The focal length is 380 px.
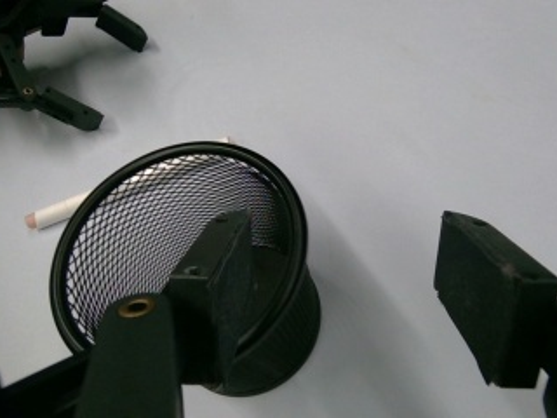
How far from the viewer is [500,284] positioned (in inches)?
2.76

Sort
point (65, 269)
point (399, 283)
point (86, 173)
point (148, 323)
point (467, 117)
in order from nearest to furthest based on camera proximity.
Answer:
point (148, 323) → point (65, 269) → point (399, 283) → point (467, 117) → point (86, 173)

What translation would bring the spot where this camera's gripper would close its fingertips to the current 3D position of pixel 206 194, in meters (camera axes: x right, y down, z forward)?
(-0.049, -0.013, 0.061)

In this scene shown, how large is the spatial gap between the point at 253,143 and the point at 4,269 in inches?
7.30

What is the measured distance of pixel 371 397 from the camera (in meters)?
0.186

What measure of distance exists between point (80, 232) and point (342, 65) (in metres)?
0.239

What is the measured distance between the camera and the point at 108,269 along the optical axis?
6.29 inches

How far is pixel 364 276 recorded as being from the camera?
0.218 m

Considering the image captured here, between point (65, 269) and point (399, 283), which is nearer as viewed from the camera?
point (65, 269)

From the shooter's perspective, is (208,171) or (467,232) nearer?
(467,232)

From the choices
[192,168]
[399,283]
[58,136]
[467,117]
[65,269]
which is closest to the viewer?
[65,269]

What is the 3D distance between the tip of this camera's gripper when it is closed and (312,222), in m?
0.129

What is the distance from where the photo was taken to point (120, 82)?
1.119 feet

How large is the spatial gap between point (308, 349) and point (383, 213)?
0.310 feet

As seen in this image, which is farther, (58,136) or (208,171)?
(58,136)

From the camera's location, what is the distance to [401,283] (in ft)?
0.696

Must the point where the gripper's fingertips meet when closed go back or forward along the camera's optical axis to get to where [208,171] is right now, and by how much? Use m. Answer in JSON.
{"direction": "forward", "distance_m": 0.053}

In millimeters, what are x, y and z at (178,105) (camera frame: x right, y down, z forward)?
(-81, -84, 314)

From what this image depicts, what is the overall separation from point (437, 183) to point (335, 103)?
10.1 centimetres

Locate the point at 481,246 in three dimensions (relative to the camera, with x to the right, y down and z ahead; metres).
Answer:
(0.044, 0.008, 0.078)

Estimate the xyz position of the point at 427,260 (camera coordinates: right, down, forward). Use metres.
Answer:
(0.087, 0.030, 0.216)

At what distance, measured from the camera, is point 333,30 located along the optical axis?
1.084 feet

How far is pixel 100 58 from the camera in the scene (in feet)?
1.195

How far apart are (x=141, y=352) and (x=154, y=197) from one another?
0.115 meters

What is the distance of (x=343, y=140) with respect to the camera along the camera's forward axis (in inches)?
10.59

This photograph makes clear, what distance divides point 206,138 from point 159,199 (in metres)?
0.132

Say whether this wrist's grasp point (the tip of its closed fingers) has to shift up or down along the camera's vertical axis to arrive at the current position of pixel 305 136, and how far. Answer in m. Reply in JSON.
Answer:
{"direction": "up", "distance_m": 0.059}
